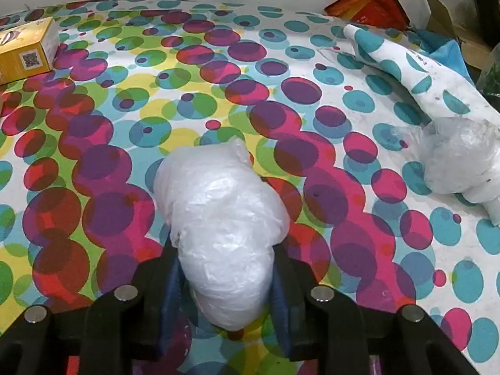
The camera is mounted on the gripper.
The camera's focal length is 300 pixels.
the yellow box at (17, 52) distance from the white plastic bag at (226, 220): 21.4 cm
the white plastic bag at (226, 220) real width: 3.9 cm
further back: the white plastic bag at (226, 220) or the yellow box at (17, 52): the yellow box
